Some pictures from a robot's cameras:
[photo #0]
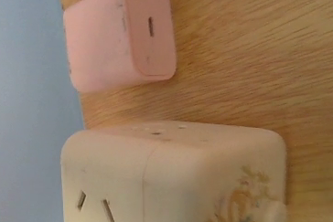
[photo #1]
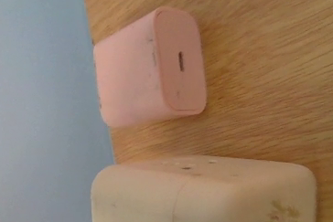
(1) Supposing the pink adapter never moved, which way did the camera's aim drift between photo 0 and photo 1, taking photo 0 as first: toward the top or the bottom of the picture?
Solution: the top
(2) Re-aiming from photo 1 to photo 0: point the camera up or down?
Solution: down
